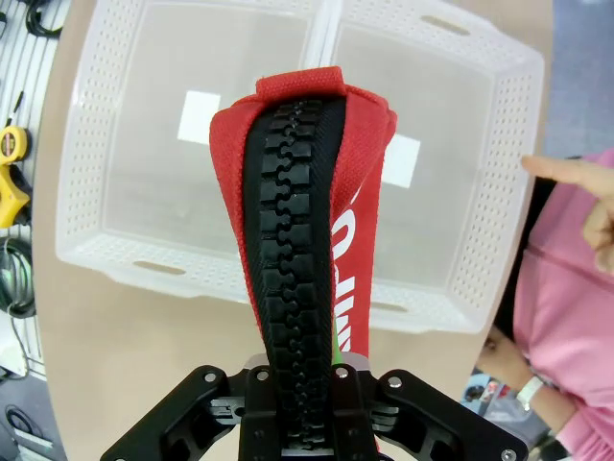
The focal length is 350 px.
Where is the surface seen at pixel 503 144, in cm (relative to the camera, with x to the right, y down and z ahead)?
(20.0, -9.5, 30.9)

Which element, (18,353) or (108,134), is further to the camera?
(18,353)

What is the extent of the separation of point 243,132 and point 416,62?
30.8 centimetres

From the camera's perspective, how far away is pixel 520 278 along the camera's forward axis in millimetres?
465

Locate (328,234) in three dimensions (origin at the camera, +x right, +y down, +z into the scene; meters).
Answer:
(0.005, -0.001, 0.083)

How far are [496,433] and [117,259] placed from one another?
0.322 metres

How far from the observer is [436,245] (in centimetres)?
36.7

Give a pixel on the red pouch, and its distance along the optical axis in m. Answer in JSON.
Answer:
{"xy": [302, 202], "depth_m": 0.080}

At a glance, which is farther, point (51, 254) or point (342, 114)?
point (51, 254)

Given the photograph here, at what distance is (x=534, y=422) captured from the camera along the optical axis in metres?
1.467

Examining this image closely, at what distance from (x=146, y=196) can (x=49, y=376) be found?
1.085 feet

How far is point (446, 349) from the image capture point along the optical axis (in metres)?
0.401

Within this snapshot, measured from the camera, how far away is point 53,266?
351 mm

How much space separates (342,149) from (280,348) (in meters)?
0.055

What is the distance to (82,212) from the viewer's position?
0.300 meters

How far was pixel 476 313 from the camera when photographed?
1.043 feet

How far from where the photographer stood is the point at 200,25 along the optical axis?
30.1cm

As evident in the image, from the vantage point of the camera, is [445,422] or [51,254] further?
[51,254]
